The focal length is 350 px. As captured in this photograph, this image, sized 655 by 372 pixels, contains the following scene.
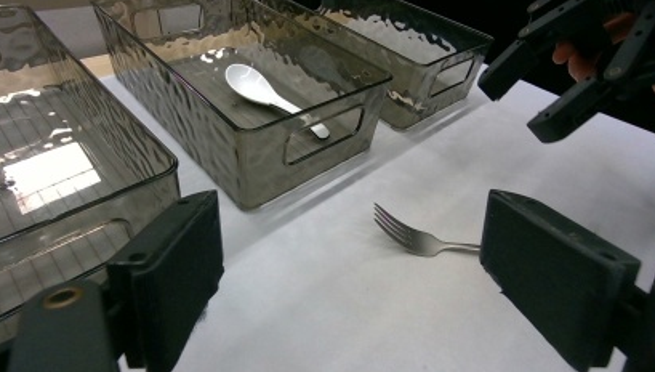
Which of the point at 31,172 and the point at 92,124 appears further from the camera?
the point at 92,124

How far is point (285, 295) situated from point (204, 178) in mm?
124

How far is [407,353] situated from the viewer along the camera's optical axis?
204 millimetres

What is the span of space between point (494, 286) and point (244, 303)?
0.172 meters

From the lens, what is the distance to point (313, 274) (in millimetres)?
233

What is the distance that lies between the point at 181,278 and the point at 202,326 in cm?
14.6

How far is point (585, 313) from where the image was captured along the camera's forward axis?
0.065m

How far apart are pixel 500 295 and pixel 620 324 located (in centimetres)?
19.9

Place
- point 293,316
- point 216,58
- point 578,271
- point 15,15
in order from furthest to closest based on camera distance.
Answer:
point 216,58
point 15,15
point 293,316
point 578,271

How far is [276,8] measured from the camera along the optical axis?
1.390ft

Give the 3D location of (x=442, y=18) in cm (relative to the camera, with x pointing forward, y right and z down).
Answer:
(43.7, 14.6, -21.2)

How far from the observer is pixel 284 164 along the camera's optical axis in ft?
0.844

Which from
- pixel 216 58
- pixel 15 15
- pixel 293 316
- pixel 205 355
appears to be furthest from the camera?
pixel 216 58

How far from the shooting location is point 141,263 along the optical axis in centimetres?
6.1

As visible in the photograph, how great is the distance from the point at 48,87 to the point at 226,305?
0.976 ft

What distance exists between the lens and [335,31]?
0.375 metres

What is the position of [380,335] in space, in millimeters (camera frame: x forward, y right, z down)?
(209, 32, 90)

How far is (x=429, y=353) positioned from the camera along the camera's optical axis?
20.5cm

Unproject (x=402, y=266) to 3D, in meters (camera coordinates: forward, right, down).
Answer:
(0.248, 0.054, 0.058)

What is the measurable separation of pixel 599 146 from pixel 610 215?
0.131 m

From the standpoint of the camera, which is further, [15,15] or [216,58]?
[216,58]

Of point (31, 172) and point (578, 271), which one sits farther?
point (31, 172)

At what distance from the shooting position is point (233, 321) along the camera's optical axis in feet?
0.665
